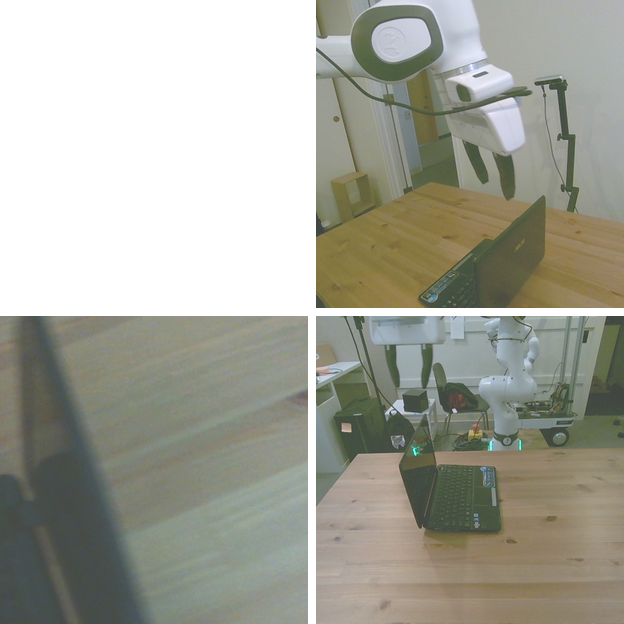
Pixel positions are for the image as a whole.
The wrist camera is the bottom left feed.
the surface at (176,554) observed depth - 0.476 m
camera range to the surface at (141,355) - 0.516 m
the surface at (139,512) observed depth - 0.483 m
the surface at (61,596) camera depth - 0.455 m
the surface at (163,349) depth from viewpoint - 0.518 m
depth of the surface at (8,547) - 0.457 m
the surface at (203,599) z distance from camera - 0.468 m
